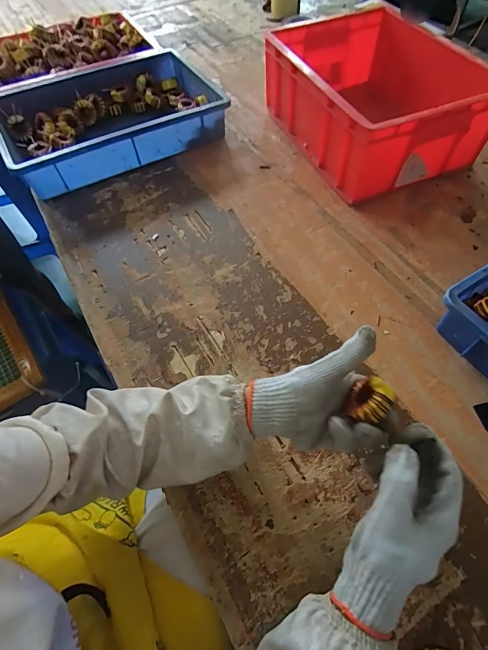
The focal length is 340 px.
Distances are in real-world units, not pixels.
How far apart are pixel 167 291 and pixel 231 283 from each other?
0.103m

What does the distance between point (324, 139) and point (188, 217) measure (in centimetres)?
29.8

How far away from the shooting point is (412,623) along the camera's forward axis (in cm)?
30.6

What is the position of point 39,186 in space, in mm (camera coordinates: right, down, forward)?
(-380, -258, 653)

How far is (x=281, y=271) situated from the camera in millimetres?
557

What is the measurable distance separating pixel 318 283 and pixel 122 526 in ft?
1.433

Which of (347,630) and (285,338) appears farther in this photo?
(285,338)

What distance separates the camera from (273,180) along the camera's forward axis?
27.08 inches

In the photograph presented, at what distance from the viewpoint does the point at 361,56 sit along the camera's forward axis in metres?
0.814

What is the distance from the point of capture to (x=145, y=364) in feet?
1.559

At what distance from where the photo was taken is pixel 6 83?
0.765 metres

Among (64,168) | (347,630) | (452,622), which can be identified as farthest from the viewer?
(64,168)

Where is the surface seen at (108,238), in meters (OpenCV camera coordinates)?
(-0.241, -0.153, 0.616)

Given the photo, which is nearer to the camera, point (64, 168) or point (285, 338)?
point (285, 338)

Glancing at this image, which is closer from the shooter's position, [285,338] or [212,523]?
[212,523]

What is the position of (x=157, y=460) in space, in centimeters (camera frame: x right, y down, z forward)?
(-8.9, 14.0, 34.2)

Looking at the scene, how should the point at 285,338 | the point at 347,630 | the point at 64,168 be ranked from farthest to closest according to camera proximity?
the point at 64,168 > the point at 285,338 > the point at 347,630

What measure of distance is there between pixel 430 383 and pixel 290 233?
0.336m

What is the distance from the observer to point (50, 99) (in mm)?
777

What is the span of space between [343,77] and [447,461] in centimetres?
93.9

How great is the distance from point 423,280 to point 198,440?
1.435 ft

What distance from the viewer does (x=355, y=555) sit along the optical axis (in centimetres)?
26.0

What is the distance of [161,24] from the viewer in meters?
1.152
